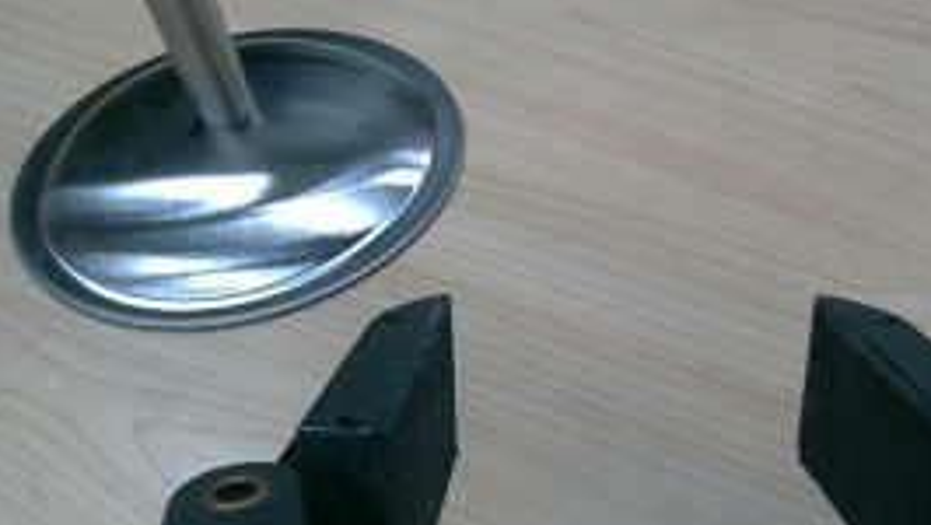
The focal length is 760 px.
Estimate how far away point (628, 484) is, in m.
0.185
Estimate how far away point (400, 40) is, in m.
0.300
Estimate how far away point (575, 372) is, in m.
0.205
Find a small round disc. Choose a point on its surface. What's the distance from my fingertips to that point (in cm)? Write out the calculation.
Where the fingertips would meet: pixel (625, 362), depth ≈ 11.2 cm
Small round disc: pixel (194, 225), depth ≈ 23.0 cm
Forward = object depth - fingertip depth = 23.0 - 11.2 = 11.8 cm
Right of the fingertips ≈ -12.1 cm
Down from the fingertips ≈ -3.3 cm
Straight-line distance = sqrt(forward^2 + right^2 + down^2) = sqrt(11.8^2 + (-12.1)^2 + (-3.3)^2) = 17.2 cm
